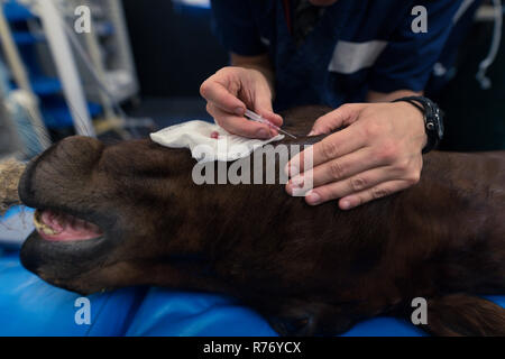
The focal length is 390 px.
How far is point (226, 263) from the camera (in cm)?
45.9
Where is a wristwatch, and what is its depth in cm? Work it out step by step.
Location: (429, 119)
Endpoints: (418, 97), (438, 144)
Size in pixels = √((438 − 418)² + (144 − 97)²) = 51 px
Actual size ≈ 6.4 cm
Depth = focal length × actual size / size in pixels = 390 × 6.4 / 51 = 48.9 cm
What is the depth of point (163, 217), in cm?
43.5
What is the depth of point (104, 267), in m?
0.451
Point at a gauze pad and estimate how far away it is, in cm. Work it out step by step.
Location: (209, 141)
Endpoints: (150, 135), (281, 139)
Size in pixels = √((281 − 150)² + (139 − 135)²) = 131 px
Actual size ≈ 14.3 cm
Depth = focal length × actual size / size in pixels = 390 × 14.3 / 131 = 42.6 cm
